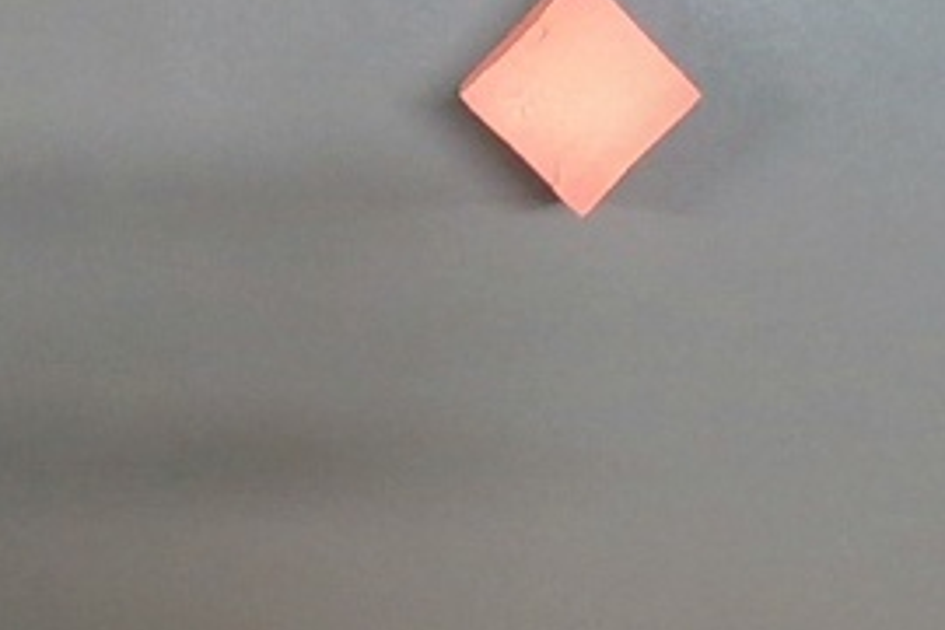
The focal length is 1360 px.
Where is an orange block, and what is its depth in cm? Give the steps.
Location: (582, 92)
Edge pixels: (519, 29), (643, 153)
Size in pixels = sqrt((643 - 519)**2 + (153 - 29)**2) = 175 px
Physical size ~ 6.0 cm
Distance from the camera = focal length * physical size / size in pixels = 1360 * 6.0 / 175 = 46.6 cm
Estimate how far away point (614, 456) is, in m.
0.564
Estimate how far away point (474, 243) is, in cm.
54.0
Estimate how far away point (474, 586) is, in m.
0.581
